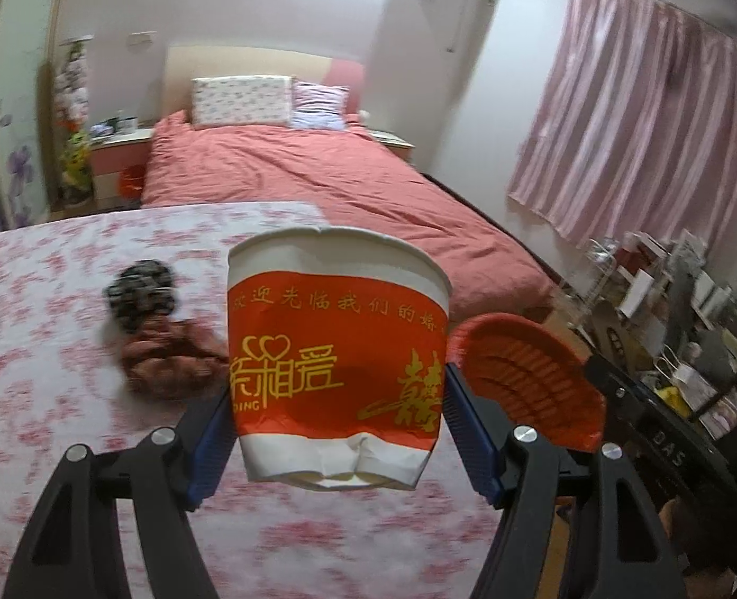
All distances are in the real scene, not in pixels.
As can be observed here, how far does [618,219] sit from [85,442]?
8.438ft

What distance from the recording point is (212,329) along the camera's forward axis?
287 millimetres

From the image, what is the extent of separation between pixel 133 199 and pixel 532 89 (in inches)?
120.13

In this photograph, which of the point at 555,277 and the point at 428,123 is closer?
the point at 555,277

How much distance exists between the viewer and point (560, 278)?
2300 mm

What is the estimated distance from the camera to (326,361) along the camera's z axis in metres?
0.088

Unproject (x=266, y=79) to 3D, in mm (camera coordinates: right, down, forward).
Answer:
(-644, -1446, 1705)

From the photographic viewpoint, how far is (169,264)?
332 mm

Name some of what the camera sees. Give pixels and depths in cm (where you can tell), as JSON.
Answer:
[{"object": "black-and-white scrunchie", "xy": [142, 290], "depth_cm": 22.9}, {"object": "pink floral cloth", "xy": [30, 343]}, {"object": "basket", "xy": [528, 370], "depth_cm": 47.9}, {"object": "brown scrunchie", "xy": [163, 364], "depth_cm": 20.4}]

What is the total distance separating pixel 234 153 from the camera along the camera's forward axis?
137.0 cm

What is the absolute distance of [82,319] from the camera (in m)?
0.233

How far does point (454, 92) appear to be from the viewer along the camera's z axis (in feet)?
8.780

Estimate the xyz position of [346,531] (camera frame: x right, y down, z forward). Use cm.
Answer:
(-1.3, 16.3, 18.7)

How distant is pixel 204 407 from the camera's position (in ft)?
0.267

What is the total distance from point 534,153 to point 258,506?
2.818 metres

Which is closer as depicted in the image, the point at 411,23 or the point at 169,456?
the point at 169,456

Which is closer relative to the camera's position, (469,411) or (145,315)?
(469,411)

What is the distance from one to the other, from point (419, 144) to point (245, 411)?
3.287 m
